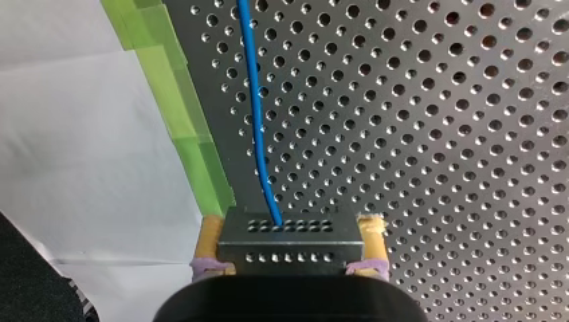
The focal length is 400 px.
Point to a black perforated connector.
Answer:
[289, 243]

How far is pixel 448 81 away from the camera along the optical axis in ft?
0.918

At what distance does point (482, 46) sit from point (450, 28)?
0.079 feet

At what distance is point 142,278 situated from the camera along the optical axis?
505mm

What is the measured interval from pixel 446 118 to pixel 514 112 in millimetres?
44

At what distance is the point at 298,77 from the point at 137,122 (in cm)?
15.9

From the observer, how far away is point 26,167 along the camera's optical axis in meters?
0.450

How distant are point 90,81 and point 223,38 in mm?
136

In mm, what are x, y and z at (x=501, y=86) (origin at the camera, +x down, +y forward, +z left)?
(-58, 274, -145)

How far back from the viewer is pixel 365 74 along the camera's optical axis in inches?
11.53

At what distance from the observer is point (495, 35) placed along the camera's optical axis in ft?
0.849

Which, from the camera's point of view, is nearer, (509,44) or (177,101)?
(509,44)

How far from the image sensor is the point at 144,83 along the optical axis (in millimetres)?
341

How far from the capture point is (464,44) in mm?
266

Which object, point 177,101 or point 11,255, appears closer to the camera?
point 177,101

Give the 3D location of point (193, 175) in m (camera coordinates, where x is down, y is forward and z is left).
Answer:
(0.003, 0.380, 0.087)

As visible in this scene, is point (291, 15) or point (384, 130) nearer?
point (291, 15)

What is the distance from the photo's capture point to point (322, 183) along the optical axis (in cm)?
34.9

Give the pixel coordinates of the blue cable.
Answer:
(256, 114)
